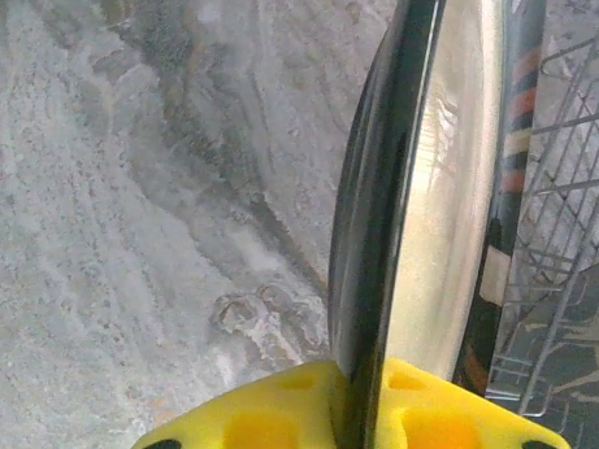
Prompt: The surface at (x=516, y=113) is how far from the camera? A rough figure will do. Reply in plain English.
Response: Maybe 8 inches.

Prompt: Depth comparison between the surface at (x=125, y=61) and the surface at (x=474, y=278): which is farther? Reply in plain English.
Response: The farther one is the surface at (x=125, y=61).

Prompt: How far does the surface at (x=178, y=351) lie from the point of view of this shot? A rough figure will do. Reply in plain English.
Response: It's about 11 inches away.

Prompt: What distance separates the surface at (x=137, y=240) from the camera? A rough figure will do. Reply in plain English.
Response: 10 inches or so.

